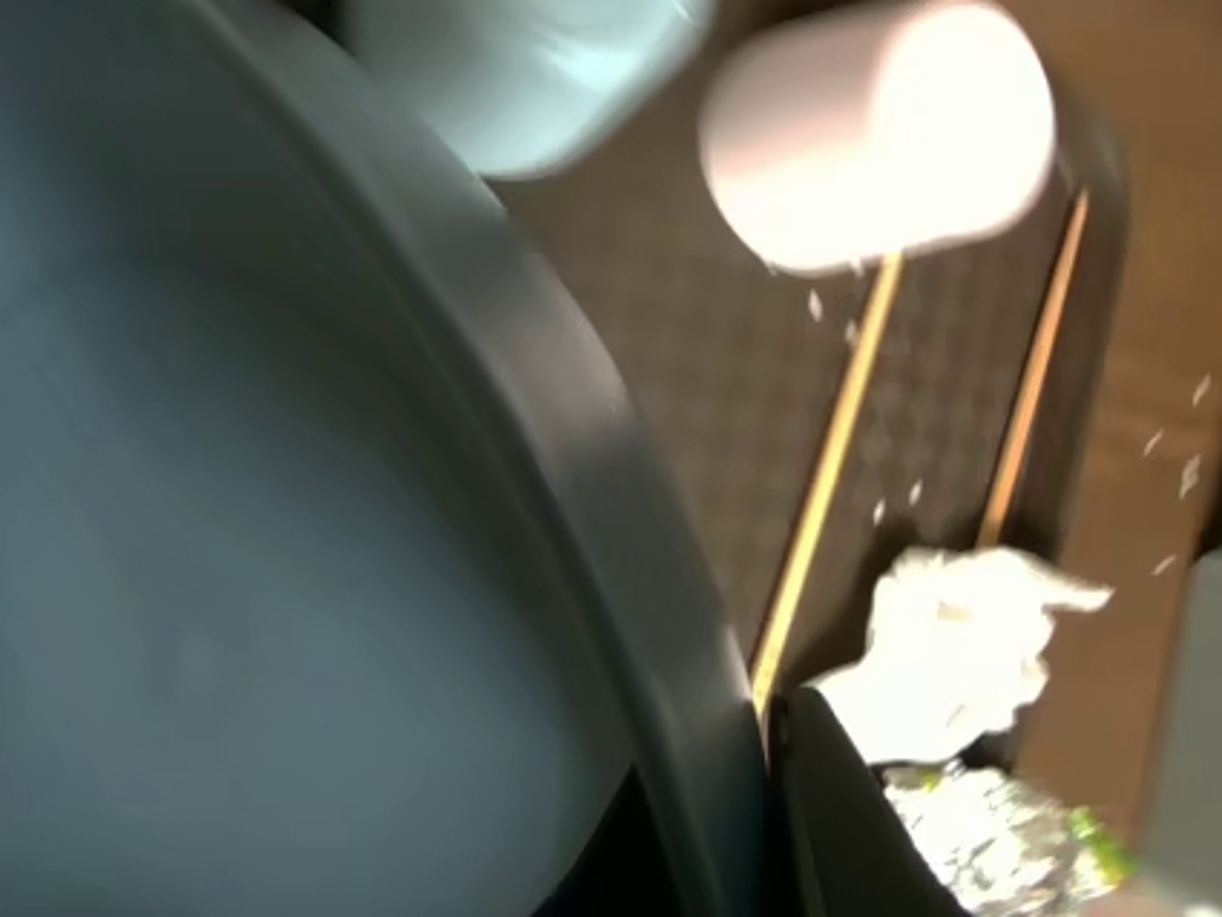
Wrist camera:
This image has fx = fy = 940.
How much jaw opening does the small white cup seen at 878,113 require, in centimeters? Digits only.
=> 6.5
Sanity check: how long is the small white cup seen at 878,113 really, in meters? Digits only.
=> 0.103
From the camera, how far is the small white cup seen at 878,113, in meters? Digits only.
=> 0.228
